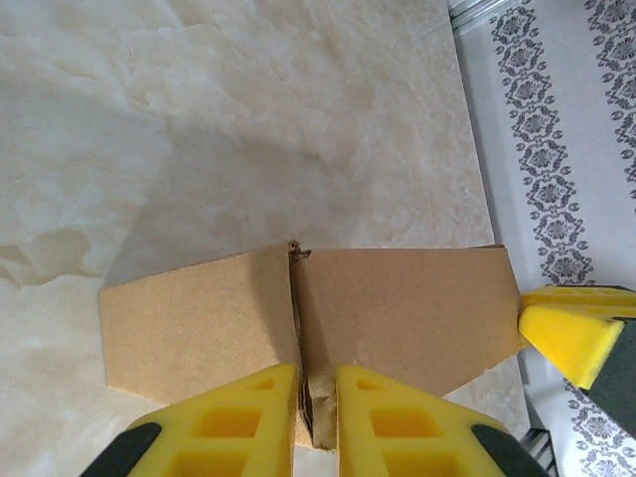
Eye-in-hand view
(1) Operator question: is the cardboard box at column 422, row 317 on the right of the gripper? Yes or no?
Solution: Yes
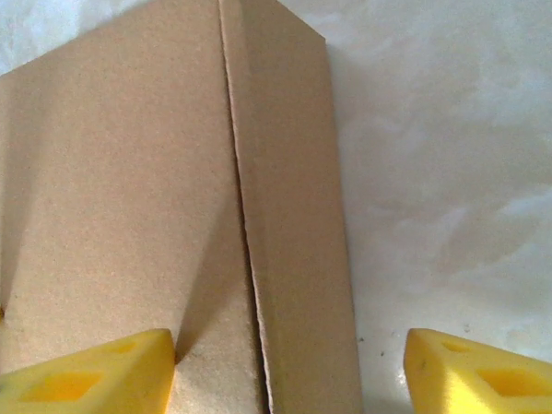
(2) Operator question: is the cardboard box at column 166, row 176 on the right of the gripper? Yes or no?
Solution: No
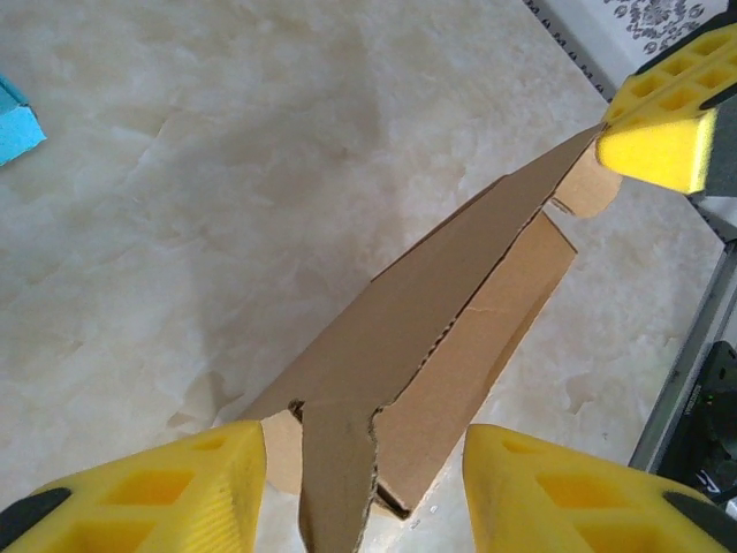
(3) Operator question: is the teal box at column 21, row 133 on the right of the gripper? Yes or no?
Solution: No
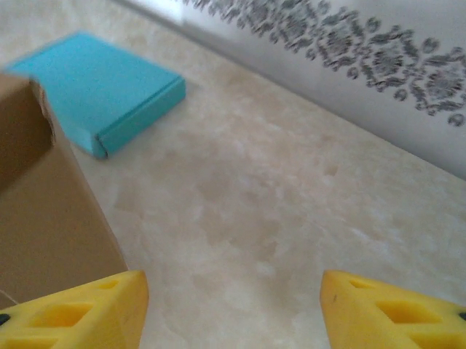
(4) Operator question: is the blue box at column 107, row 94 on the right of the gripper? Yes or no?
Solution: No
